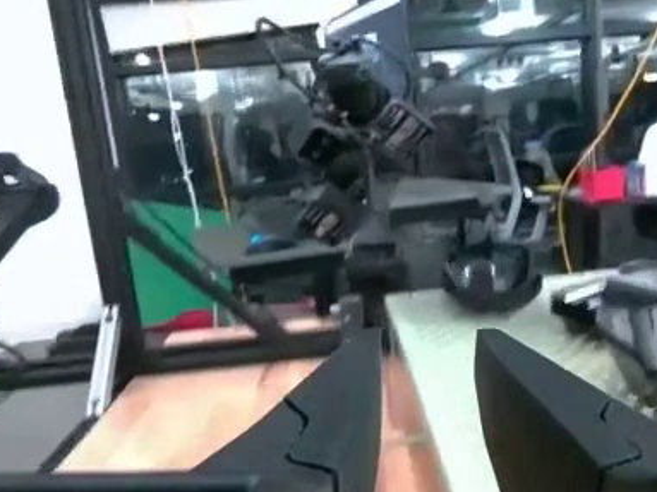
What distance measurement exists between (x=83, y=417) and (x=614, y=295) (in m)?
0.638

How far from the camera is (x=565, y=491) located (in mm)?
63

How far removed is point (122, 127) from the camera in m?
3.833

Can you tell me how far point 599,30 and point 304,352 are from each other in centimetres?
354.1

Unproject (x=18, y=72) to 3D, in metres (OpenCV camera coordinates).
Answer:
(-0.489, -0.274, 0.926)

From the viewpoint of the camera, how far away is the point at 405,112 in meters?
0.581

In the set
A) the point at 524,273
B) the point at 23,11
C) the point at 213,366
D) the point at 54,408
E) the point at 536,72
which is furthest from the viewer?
the point at 536,72

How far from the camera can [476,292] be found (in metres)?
0.446

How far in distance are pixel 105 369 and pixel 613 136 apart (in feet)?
11.496

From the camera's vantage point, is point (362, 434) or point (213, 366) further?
point (213, 366)

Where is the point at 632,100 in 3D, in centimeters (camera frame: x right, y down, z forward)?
(194.2, -93.5, 337.2)

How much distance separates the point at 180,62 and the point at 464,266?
3724mm

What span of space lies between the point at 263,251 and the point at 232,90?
2.681 m

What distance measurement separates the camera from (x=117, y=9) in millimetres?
3858

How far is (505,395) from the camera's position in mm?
82

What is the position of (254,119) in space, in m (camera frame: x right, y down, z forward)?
(-0.470, -0.826, 3.684)

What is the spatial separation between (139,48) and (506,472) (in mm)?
4215

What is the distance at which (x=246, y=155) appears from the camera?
146.12 inches

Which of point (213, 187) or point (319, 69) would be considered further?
point (213, 187)

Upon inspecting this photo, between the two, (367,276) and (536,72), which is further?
(536,72)

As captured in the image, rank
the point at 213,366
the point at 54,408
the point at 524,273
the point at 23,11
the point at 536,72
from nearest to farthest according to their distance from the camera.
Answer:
the point at 524,273 → the point at 54,408 → the point at 213,366 → the point at 23,11 → the point at 536,72

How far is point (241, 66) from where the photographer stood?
3.790 meters

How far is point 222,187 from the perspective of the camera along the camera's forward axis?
12.339ft
